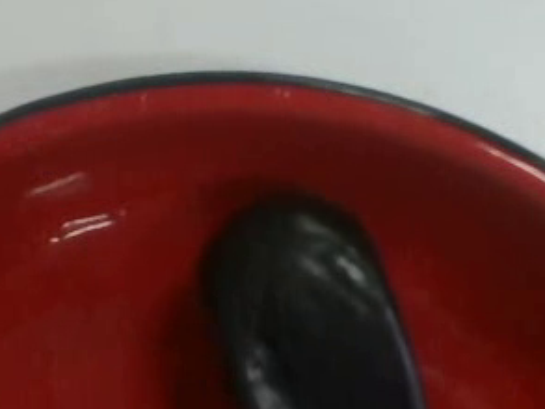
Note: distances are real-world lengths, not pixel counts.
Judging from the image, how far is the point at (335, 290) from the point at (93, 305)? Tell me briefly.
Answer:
Roughly 6.2 cm in a straight line.
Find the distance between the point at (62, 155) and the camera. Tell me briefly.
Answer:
The camera is 24.2 cm from the point at (62, 155).
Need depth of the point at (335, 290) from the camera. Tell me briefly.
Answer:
That's 22.6 cm.
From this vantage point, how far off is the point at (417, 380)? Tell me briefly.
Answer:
Roughly 22.3 cm.
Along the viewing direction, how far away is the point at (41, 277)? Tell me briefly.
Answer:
The camera is 25.4 cm from the point at (41, 277).
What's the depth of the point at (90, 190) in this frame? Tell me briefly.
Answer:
It's 25.0 cm away.
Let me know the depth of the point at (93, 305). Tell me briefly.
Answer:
Its depth is about 25.7 cm.
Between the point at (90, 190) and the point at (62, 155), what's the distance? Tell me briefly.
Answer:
Around 1.2 cm.
